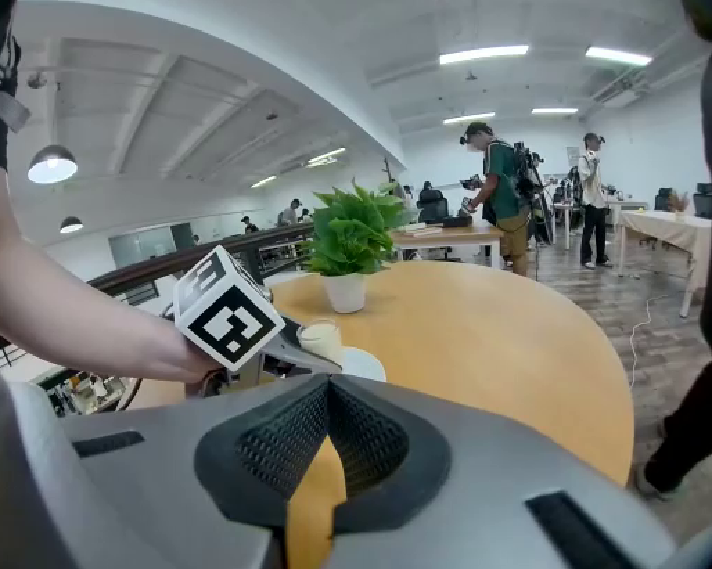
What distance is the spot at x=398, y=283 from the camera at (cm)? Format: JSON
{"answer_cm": 64.6}
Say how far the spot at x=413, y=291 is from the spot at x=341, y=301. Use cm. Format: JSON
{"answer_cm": 20.6}
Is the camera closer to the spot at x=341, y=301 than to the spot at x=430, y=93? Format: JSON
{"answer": true}
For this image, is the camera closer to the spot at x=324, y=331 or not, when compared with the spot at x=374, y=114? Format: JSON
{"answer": true}
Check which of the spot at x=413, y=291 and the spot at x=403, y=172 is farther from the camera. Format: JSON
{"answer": "spot at x=403, y=172"}
